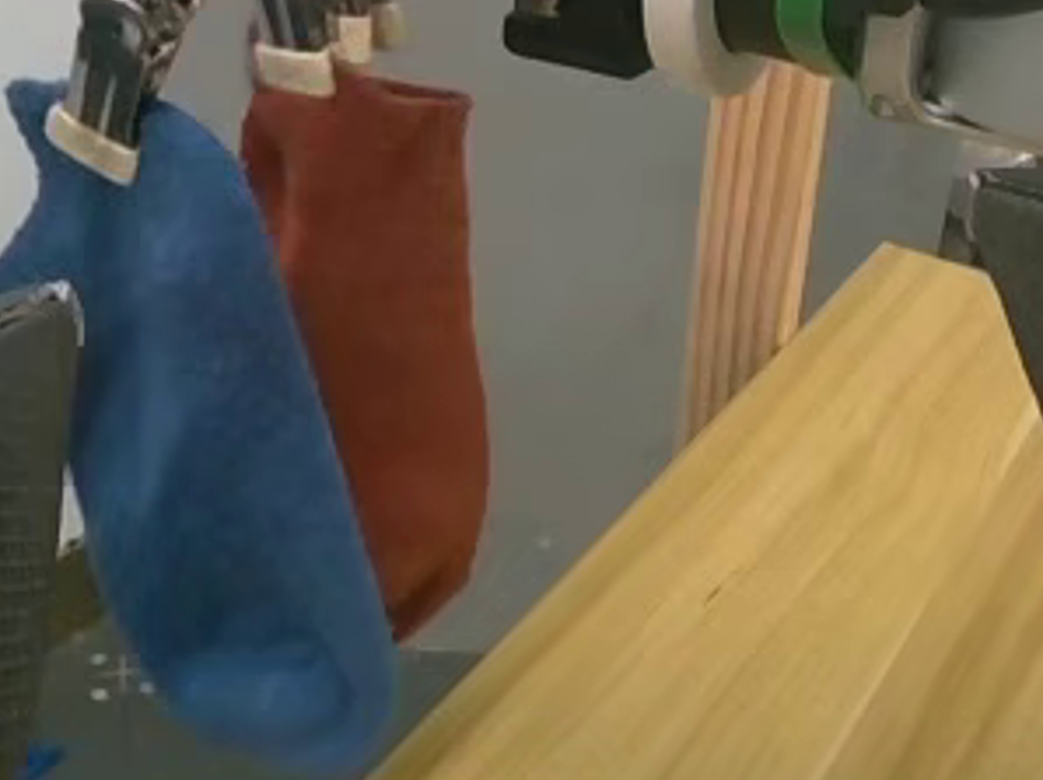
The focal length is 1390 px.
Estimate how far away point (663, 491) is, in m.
0.514
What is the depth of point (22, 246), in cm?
28.8
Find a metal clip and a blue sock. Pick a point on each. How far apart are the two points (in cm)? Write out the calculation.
Metal clip: pixel (127, 29), depth ≈ 26.0 cm
Blue sock: pixel (159, 285), depth ≈ 27.4 cm
Gap across the image ≈ 4.9 cm
Depth gap = 27.4 − 26.0 = 1.4 cm
Total distance = √(gap across the image² + depth gap²) = √(4.9² + 1.4²) = 5.1 cm
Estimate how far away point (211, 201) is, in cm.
27.4
